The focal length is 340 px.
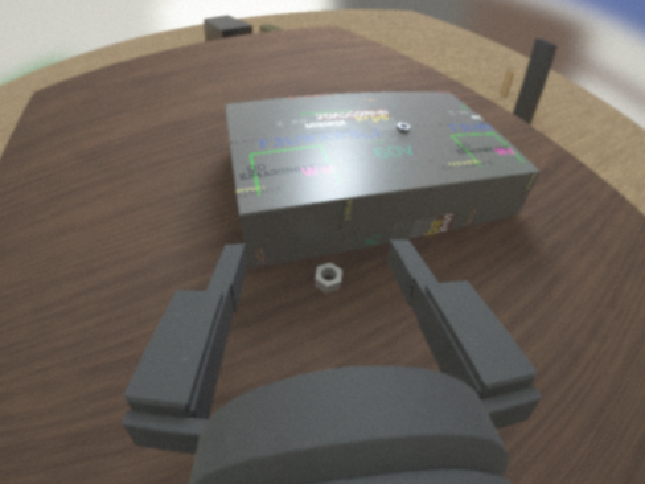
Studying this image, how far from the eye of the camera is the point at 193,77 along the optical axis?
45.4cm

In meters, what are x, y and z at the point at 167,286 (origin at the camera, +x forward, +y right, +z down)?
(0.211, -0.103, 0.031)

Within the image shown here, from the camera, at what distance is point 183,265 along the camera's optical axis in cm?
22.3

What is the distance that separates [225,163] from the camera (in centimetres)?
30.4

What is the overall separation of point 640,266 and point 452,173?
24.5 centimetres

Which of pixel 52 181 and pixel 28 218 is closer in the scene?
pixel 28 218

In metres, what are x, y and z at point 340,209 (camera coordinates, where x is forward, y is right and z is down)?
(0.208, 0.011, -0.020)

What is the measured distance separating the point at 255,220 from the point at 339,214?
52 mm

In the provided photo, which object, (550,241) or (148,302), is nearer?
(148,302)

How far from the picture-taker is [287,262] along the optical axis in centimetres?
23.2

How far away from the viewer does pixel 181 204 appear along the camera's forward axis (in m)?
0.264

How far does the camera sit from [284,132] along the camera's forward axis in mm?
250

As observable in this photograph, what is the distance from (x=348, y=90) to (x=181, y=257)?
327mm

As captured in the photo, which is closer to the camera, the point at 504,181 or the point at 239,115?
the point at 504,181

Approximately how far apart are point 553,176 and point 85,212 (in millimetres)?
487

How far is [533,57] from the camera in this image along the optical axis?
165.0cm

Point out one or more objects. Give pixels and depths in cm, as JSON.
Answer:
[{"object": "box", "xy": [366, 171], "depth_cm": 22.2}, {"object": "nut", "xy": [331, 273], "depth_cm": 22.4}]

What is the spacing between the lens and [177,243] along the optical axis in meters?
0.236
